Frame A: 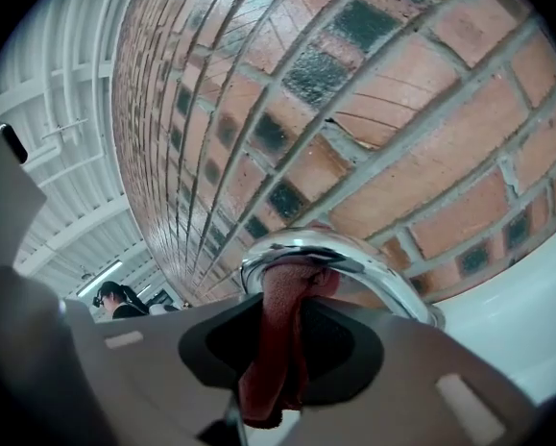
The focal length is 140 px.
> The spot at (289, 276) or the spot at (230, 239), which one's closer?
spot at (289, 276)
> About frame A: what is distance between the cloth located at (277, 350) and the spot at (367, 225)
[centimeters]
13.5
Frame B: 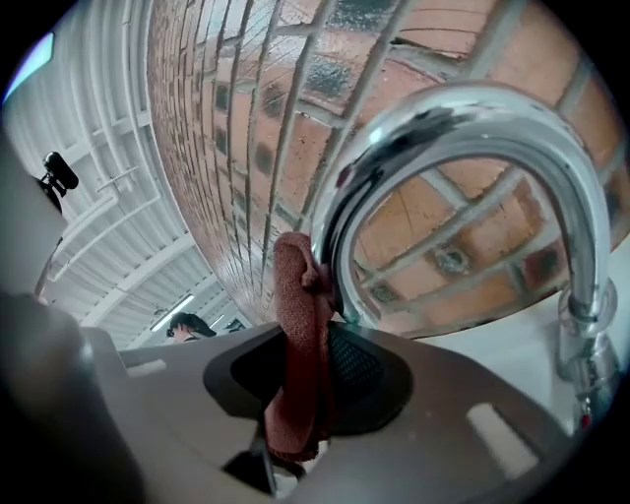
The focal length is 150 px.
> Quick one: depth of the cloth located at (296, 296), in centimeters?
9.6
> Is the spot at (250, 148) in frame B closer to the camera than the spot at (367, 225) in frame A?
Nope
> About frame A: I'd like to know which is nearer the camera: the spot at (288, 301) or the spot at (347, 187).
spot at (288, 301)
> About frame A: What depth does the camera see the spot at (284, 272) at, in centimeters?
9.7
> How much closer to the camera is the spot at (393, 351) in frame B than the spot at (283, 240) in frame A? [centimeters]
3.8
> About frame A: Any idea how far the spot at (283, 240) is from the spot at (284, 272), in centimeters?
2.2
